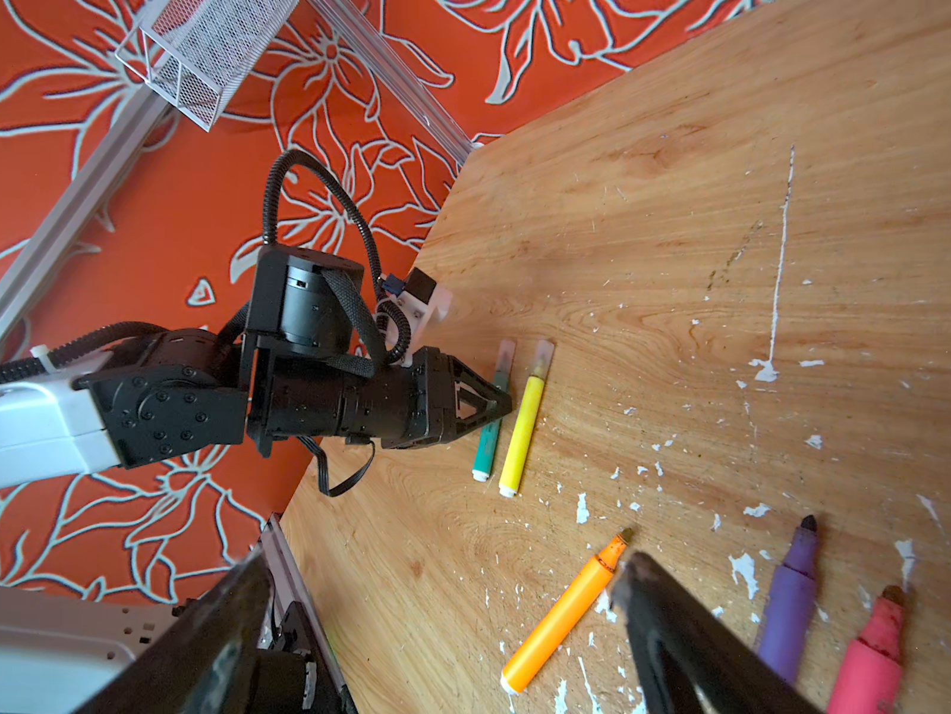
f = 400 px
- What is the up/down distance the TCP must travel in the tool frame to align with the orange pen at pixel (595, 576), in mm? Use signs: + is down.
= 141
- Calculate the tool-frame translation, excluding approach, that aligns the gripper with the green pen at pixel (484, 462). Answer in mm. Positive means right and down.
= [38, 163]
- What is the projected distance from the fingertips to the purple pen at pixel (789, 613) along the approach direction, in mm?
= 45
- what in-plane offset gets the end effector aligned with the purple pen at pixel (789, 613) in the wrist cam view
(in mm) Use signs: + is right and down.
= [155, 92]
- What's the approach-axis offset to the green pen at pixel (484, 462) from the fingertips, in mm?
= 215
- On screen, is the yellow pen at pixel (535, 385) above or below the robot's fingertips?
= above
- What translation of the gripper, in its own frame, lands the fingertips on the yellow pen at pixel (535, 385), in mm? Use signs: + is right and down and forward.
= [84, 102, 241]
